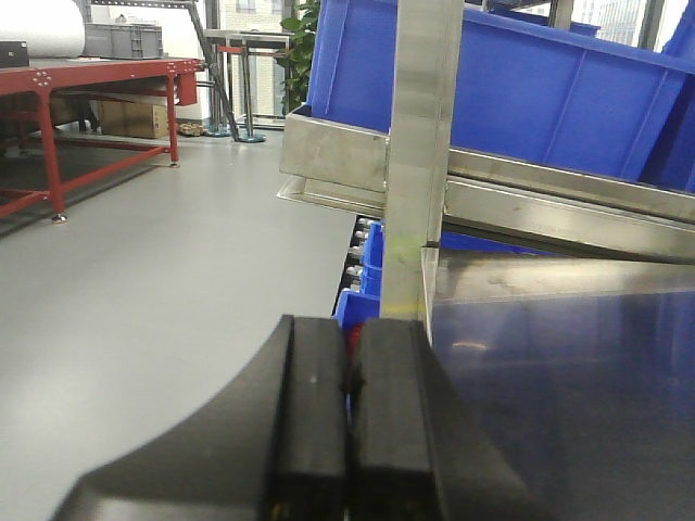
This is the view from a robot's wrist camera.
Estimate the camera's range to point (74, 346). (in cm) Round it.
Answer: It's 175cm away.
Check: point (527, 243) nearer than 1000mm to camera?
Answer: yep
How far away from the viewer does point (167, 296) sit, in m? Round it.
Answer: The camera is 1.97m from point (167, 296).
